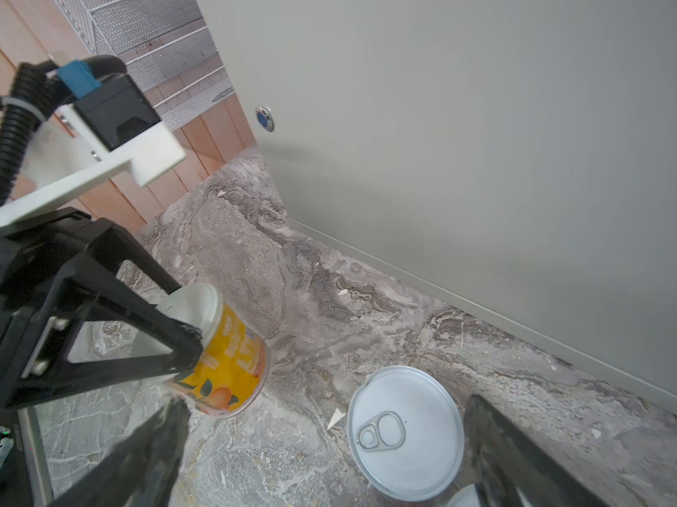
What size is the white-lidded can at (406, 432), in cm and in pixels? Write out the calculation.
Actual span ≈ 7.4 cm
Opposite edges: (364, 475), (447, 392)
Span in the image = sqrt((447 - 364)^2 + (475 - 392)^2) = 117 px
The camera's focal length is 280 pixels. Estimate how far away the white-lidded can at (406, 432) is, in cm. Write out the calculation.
Distance from the camera = focal length * actual span / span in the image = 280 * 7.4 / 117 = 17.7 cm
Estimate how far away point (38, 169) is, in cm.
14.3
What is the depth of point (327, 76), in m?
0.225
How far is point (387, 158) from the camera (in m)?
0.237
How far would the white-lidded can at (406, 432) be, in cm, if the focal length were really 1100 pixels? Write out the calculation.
Distance from the camera = focal length * actual span / span in the image = 1100 * 7.4 / 117 = 69.6 cm
